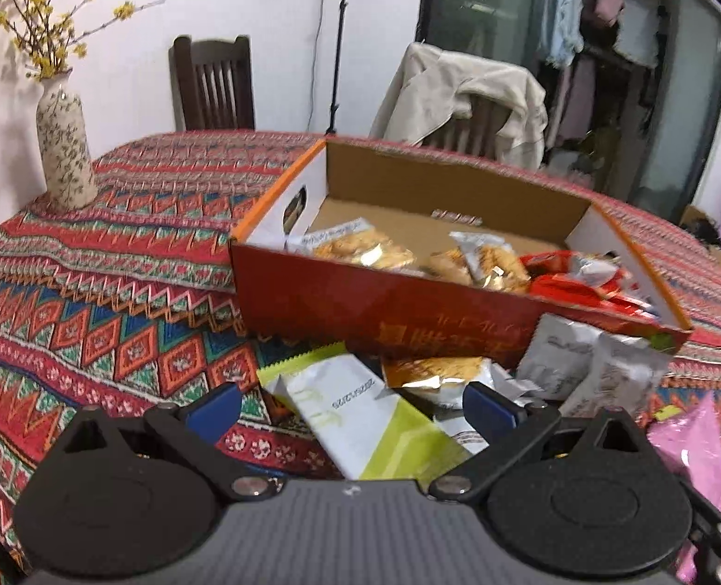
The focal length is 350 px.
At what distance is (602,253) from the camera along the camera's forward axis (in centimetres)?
30.2

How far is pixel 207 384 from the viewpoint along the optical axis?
0.608ft

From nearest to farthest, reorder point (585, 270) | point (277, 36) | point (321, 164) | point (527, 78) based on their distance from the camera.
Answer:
point (585, 270)
point (321, 164)
point (527, 78)
point (277, 36)

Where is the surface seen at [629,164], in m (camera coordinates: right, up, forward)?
(2.612, 1.254, 2.449)

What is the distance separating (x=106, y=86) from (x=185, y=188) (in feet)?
1.187

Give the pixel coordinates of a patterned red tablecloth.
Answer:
(100, 292)

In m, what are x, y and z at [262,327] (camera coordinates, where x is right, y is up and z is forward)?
(-0.062, -0.022, 0.215)

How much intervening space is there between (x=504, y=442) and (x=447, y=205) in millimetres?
334

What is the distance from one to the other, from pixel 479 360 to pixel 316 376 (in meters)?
0.086

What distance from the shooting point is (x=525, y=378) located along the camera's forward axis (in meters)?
0.192

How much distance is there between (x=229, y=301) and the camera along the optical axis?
0.794 ft

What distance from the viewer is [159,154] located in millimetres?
493

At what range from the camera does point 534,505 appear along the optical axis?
0.158 feet

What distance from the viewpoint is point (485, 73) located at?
36.18 inches

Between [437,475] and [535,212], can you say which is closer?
[437,475]

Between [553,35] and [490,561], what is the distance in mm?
2728

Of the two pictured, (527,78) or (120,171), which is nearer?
(120,171)

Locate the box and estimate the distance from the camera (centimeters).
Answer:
[402, 315], 18.9 centimeters

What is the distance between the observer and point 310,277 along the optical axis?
0.182 m

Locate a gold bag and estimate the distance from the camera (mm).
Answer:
[430, 370], 168 mm

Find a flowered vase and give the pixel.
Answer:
(64,138)
